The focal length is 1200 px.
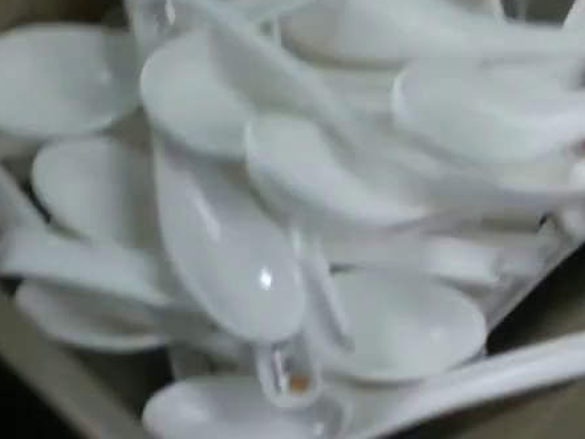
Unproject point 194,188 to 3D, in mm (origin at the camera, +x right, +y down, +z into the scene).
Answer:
(-30, -9, 366)

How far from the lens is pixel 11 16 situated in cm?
36.9

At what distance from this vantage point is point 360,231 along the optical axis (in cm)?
37.3

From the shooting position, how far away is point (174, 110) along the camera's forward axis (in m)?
0.364

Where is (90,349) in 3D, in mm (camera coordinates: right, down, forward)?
(-61, 39, 360)

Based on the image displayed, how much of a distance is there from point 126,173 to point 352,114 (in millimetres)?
71

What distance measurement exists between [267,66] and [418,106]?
0.048 m

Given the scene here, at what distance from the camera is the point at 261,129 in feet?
1.197

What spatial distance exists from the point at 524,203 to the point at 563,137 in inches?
0.92

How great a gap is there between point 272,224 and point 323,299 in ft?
0.090

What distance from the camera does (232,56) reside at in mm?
371

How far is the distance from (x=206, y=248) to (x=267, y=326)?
3.0 cm

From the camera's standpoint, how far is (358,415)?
0.371m

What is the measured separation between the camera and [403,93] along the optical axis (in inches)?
14.95

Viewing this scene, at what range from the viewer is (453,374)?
0.368 m

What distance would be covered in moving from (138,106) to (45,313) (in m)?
0.071

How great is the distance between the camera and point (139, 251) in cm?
36.4

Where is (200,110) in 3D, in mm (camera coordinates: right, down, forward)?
(-28, -33, 365)
